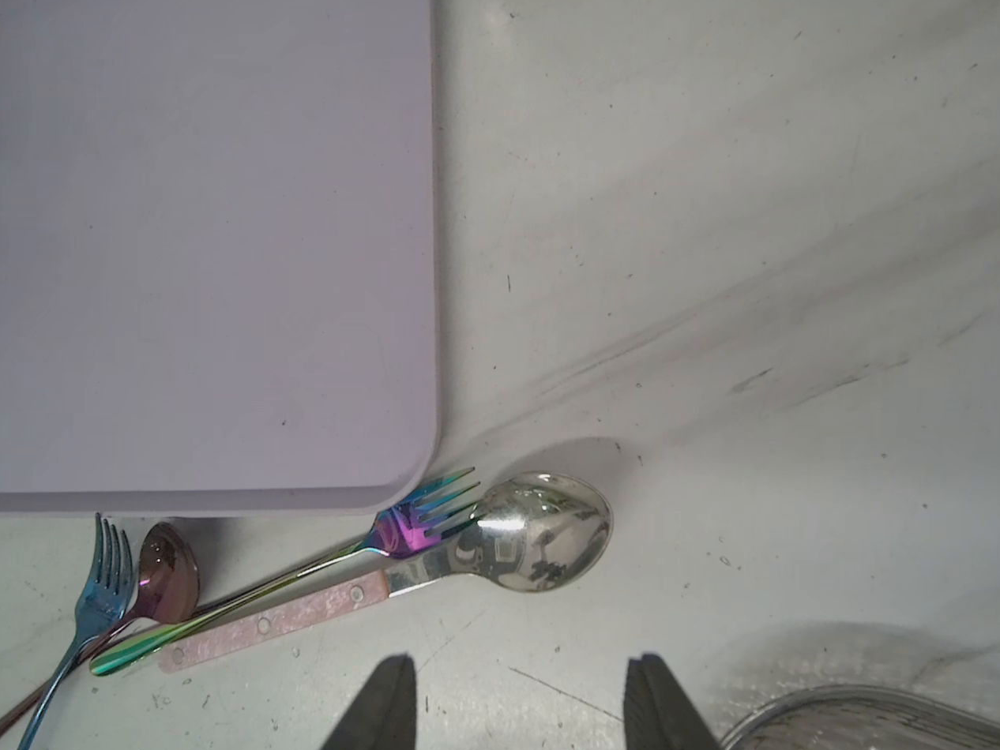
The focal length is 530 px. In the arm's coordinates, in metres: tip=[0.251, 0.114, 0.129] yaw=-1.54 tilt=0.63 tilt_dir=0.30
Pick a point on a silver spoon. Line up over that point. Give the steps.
Silver spoon: at (539, 530)
Going straight down, the gripper lands at: (581, 577)
Error right in the image ≈ -0.014 m
Error up in the image ≈ 0.014 m
Image right, in the arm's axes = (cos(yaw), sin(yaw)) = (cos(-1.54), sin(-1.54)) = (0.031, -1.000)
Image up, in the arm's axes = (-sin(yaw), cos(yaw)) = (1.000, 0.031)
Move = error right × image right + error up × image up = -0.014 × (0.031, -1.000) + 0.014 × (1.000, 0.031) = (0.014, 0.014) m
New position = tip + move = (0.251, 0.114) + (0.014, 0.014) = (0.265, 0.128) m
Length of the move = √(0.014² + 0.014²) = 0.01980 m
Already lined up (within 0.02 m)? 0.01980 < 0.02, so yes
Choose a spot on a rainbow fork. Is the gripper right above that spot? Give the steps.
Rainbow fork: at (407, 524)
Going straight down, the gripper lands at: (581, 577)
Error right in the image ≈ -0.073 m
Error up in the image ≈ 0.013 m
Image right, in the arm's axes = (cos(yaw), sin(yaw)) = (cos(-1.54), sin(-1.54)) = (0.031, -1.000)
Image up, in the arm's axes = (-sin(yaw), cos(yaw)) = (1.000, 0.031)
Move = error right × image right + error up × image up = -0.073 × (0.031, -1.000) + 0.013 × (1.000, 0.031) = (0.011, 0.073) m
New position = tip + move = (0.251, 0.114) + (0.011, 0.073) = (0.262, 0.187) m
Length of the move = √(0.011² + 0.073²) = 0.074 m
Lined up (within 0.02 m)? 0.074 ≥ 0.02, so no
